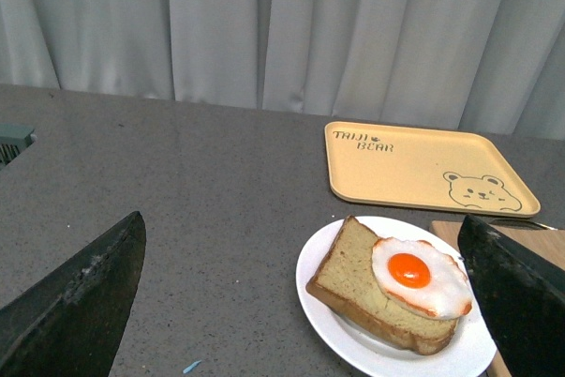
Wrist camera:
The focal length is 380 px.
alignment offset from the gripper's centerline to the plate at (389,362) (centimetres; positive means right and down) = [9.8, 24.8]
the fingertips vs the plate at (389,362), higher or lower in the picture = higher
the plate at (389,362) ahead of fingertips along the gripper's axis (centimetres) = 11.1
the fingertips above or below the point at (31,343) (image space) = above
